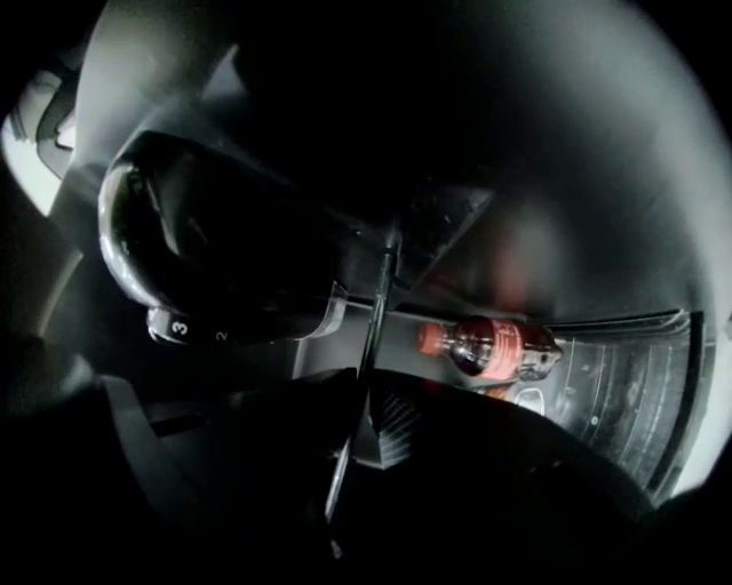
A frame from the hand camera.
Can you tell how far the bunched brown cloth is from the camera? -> No bunched brown cloth visible
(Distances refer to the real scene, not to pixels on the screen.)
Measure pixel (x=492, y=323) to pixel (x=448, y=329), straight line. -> 4.2 cm
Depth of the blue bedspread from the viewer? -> No blue bedspread in view
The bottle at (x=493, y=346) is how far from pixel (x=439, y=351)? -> 4.9 cm
